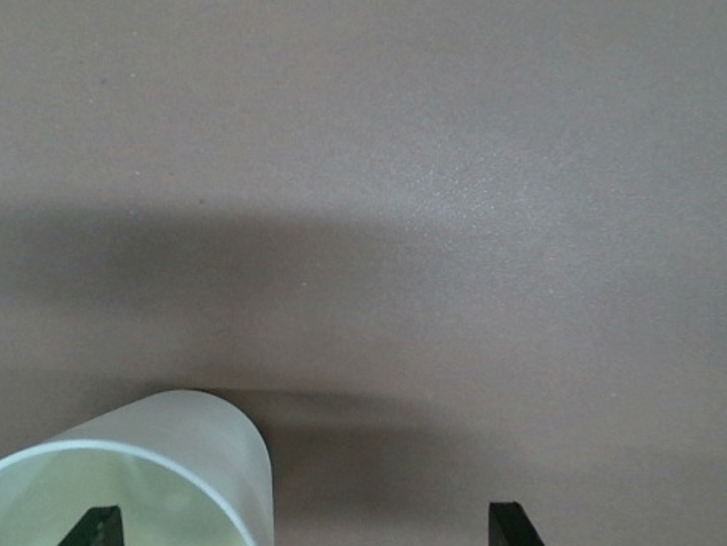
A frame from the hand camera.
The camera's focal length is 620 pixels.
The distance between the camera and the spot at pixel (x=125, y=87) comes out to 7.7 inches.
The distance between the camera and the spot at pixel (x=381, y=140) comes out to 7.8 inches.
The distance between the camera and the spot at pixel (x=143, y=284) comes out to 7.8 inches.
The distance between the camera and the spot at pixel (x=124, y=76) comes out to 7.7 inches.
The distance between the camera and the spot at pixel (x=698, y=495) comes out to 8.2 inches.
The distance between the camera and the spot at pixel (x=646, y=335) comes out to 8.0 inches.
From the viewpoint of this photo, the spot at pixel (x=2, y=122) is 7.7 inches away.
